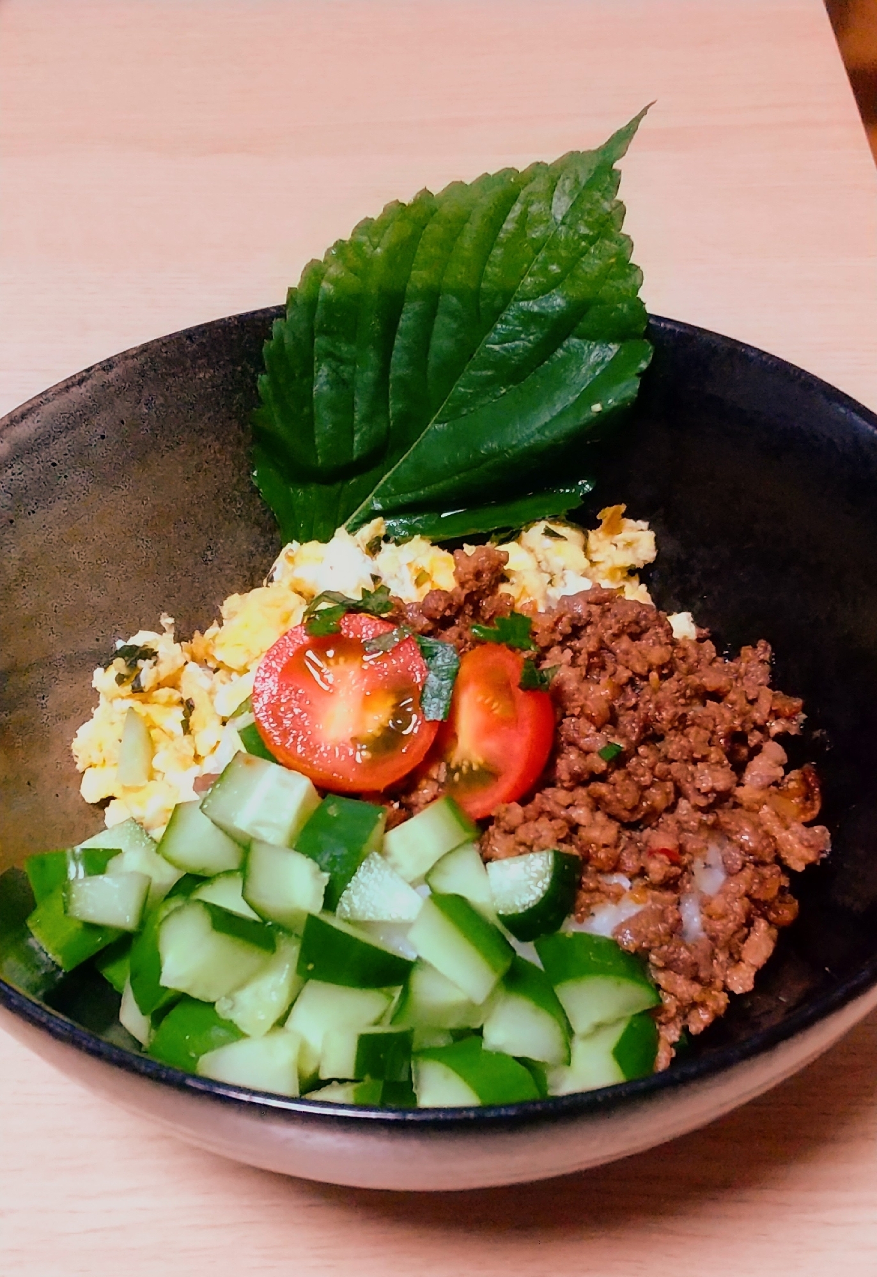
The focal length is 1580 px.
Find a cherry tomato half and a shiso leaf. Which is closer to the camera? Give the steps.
Cherry tomato half: at (344, 706), depth ≈ 24.3 cm
Shiso leaf: at (452, 352), depth ≈ 27.4 cm
Depths: 24.3 < 27.4
Closer to the camera: cherry tomato half
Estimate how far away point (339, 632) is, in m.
0.250
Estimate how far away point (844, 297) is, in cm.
33.1
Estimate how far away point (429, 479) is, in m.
0.280
